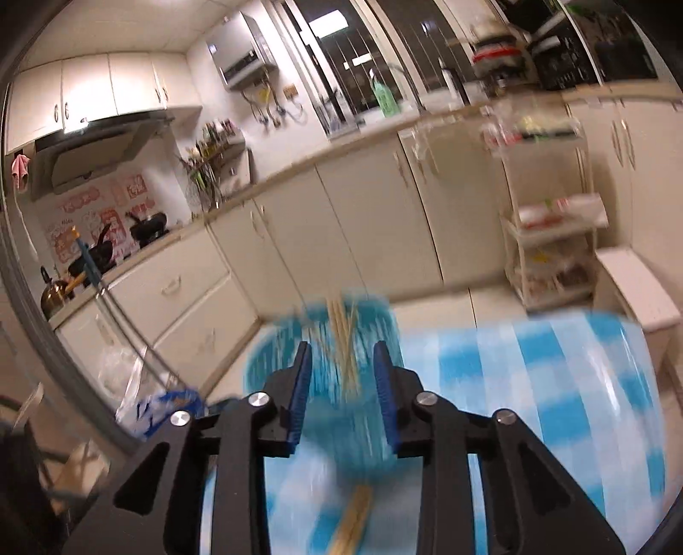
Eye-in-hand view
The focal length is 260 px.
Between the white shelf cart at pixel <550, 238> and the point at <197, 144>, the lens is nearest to the white shelf cart at pixel <550, 238>.
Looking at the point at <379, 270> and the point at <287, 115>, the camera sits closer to the point at <379, 270>.
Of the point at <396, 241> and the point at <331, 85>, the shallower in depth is the point at <396, 241>.
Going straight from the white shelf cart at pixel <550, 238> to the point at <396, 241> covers 0.64 meters.
